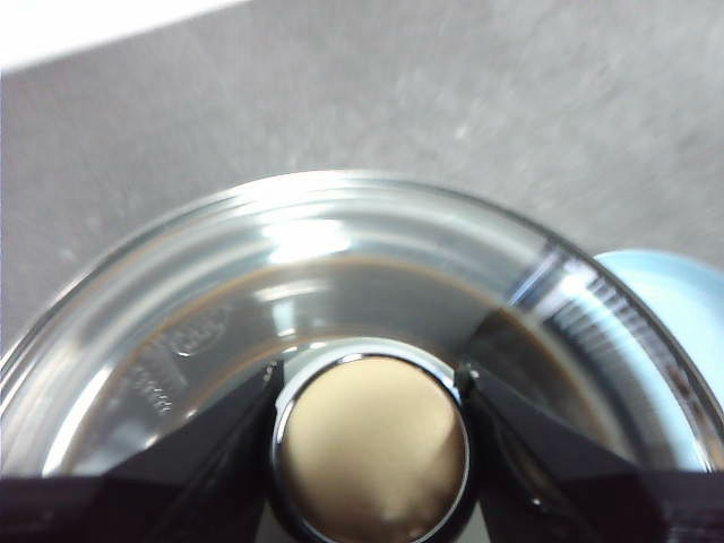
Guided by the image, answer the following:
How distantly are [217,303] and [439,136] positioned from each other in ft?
1.113

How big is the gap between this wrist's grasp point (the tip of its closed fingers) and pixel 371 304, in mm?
62

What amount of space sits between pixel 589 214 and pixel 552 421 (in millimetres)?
372

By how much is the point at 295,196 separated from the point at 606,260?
0.283 m

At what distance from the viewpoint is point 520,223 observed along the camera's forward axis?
0.603 feet

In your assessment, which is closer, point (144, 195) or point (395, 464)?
point (395, 464)

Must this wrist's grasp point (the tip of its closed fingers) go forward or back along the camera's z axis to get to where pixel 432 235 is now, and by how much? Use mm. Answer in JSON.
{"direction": "forward", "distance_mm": 53}

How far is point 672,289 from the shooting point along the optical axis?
0.382 metres

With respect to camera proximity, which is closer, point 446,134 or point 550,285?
point 550,285

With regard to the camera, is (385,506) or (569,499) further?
(385,506)

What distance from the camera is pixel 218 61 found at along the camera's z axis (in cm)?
50.3

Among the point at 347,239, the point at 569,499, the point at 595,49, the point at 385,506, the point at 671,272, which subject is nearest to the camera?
the point at 569,499

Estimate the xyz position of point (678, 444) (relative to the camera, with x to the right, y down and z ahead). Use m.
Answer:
(0.090, 0.050, 0.151)

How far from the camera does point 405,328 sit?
19.4 centimetres

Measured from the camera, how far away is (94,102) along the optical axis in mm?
462

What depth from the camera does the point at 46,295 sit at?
0.361 m

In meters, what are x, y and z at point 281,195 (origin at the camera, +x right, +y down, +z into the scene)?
(-0.032, -0.028, 0.187)

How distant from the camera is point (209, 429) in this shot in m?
0.093

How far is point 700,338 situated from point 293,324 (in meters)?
0.315

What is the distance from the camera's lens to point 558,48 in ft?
1.802

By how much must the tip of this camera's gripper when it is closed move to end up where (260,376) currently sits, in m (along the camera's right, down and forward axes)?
(-0.025, -0.003, -0.014)

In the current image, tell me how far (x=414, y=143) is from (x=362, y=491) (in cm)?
40.1

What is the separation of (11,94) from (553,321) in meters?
0.515

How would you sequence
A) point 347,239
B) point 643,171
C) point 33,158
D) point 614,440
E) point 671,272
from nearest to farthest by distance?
1. point 614,440
2. point 347,239
3. point 671,272
4. point 33,158
5. point 643,171

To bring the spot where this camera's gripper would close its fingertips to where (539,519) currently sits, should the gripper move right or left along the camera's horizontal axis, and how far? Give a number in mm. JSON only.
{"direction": "right", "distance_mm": 27}

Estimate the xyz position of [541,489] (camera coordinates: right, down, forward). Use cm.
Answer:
(2.7, 3.4, 8.1)

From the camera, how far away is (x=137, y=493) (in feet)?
0.209
